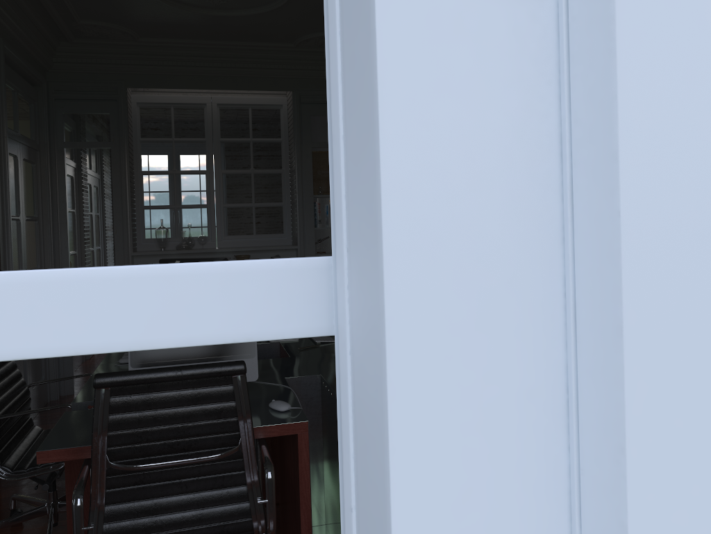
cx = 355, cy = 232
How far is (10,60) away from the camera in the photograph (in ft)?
14.2

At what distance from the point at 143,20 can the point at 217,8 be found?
2.12 feet

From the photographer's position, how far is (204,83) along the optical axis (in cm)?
559

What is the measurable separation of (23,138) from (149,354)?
10.1 feet

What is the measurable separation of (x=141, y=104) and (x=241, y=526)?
185 inches

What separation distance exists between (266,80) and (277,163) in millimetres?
829

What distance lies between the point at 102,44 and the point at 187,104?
3.13 ft

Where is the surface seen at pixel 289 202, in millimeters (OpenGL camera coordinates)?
(-653, 297, -6114)

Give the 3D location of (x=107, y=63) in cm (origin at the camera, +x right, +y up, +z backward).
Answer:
(-215, 146, -532)

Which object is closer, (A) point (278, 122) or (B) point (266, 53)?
(B) point (266, 53)

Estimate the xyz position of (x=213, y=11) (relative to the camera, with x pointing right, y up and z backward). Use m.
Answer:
(-1.04, 1.62, -4.51)

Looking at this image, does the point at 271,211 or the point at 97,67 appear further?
the point at 271,211

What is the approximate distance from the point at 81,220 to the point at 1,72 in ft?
9.62

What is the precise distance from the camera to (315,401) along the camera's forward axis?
2.78 meters

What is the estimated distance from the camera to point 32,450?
2.79 metres

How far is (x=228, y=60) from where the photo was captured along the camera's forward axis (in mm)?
5530

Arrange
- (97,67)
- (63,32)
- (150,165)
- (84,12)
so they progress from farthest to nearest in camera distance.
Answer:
(150,165) > (97,67) > (63,32) > (84,12)

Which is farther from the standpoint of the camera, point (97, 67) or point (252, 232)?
point (252, 232)

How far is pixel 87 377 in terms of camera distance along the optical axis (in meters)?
5.94

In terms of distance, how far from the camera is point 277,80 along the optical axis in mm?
5747

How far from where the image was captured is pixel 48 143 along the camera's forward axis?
5153 millimetres

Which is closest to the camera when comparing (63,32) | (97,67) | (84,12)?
(84,12)

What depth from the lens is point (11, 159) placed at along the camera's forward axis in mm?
4404
